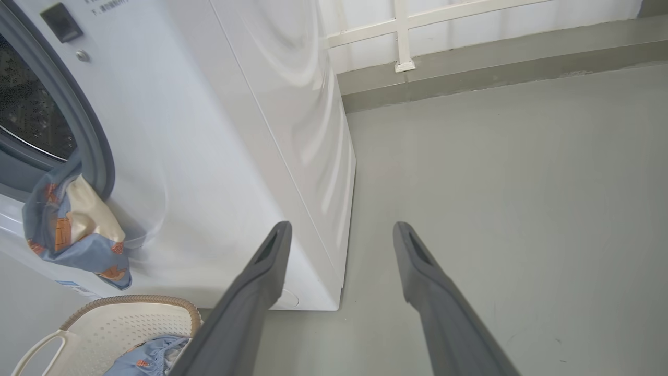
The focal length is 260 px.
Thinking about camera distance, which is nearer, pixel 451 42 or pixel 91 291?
pixel 91 291

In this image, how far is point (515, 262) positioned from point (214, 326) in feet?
1.582

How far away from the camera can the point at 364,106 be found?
0.909 meters

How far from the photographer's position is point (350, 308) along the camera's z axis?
42.5cm

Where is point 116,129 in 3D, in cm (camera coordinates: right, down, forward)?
(-18.9, -5.1, 22.0)

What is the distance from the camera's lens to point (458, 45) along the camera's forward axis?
0.940 metres

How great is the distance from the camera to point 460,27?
89.7cm

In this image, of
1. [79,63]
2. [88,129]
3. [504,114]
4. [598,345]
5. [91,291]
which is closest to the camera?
[79,63]

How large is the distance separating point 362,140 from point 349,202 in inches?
11.48

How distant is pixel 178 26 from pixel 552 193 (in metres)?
0.618

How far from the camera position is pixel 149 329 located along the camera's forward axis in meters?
0.446

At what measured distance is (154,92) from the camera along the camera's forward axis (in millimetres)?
171

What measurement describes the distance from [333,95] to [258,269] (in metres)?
0.491

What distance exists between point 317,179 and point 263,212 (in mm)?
129

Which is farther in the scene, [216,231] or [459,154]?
[459,154]

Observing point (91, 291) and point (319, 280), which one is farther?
point (91, 291)

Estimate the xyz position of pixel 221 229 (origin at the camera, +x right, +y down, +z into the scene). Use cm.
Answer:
(-12.0, 4.6, 27.9)

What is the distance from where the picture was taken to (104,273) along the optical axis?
0.311 metres

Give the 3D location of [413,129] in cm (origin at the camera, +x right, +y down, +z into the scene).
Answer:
(23.7, -17.1, 75.9)

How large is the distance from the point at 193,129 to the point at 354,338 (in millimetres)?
365

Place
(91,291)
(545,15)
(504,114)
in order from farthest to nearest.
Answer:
(545,15)
(504,114)
(91,291)

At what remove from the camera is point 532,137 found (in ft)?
1.981

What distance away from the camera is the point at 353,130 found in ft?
2.760
